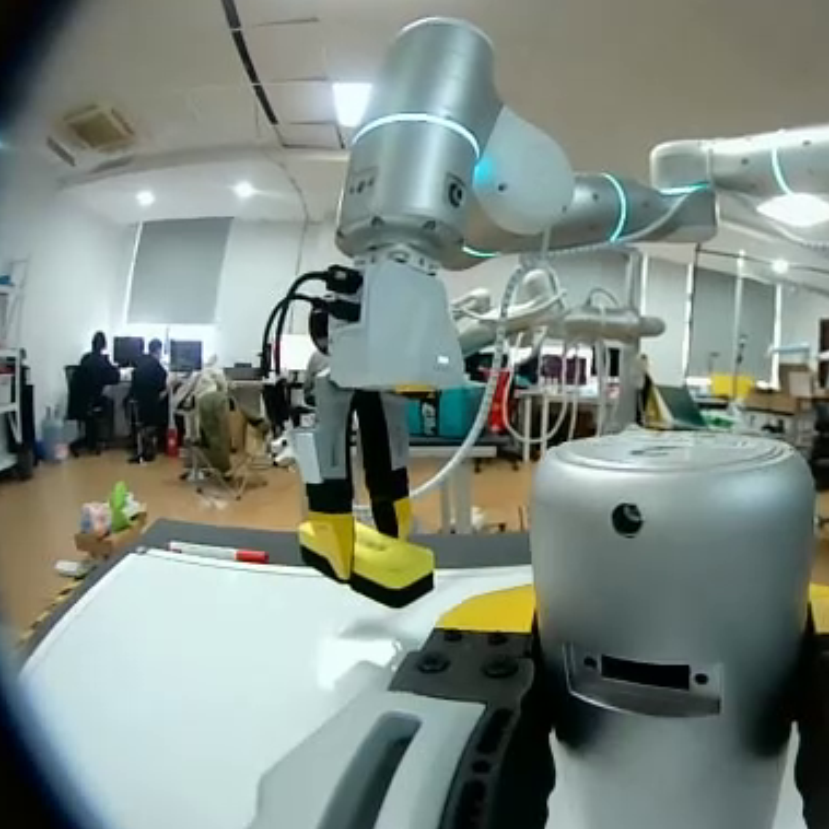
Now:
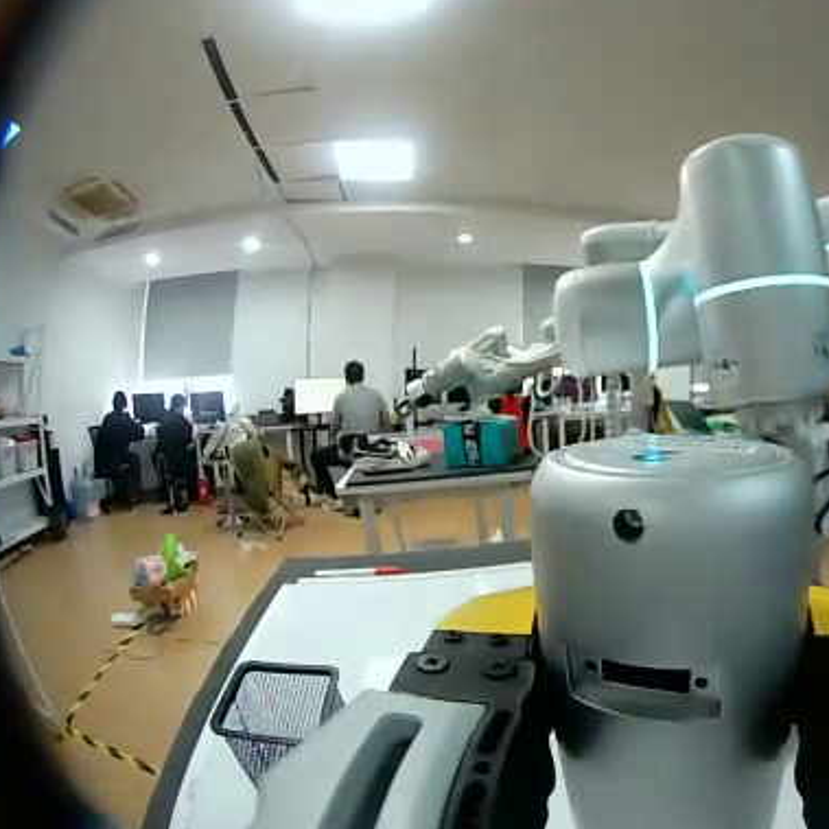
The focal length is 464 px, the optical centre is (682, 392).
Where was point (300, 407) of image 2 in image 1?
[281, 364]
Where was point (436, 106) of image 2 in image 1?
hidden
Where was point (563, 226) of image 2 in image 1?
hidden
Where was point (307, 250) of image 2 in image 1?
[300, 200]
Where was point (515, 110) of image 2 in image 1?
[526, 61]
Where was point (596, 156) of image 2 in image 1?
[607, 122]
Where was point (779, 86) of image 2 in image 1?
[811, 62]
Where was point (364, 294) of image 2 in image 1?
hidden
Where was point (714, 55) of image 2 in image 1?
[746, 20]
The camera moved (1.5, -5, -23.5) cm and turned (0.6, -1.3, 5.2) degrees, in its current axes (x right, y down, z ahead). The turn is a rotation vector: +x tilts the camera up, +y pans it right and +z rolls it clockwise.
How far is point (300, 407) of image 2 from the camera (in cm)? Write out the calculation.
Same point in image 1: (281, 364)
Lens distortion: too large to triangulate
Estimated depth ≈ 337.7 cm
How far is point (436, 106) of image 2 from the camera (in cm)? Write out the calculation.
Same point in image 1: hidden, so can't triangulate
Estimated depth ≈ 202.4 cm
